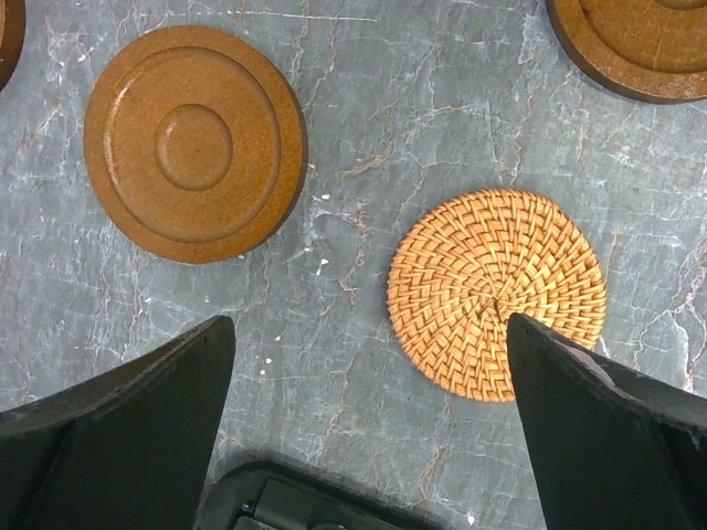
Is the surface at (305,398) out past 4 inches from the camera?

yep

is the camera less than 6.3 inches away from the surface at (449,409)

nope

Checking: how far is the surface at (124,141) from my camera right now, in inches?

I'd say 9.2 inches.

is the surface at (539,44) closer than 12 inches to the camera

yep

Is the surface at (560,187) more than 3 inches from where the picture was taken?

yep

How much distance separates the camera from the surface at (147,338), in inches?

That's 10.3 inches.

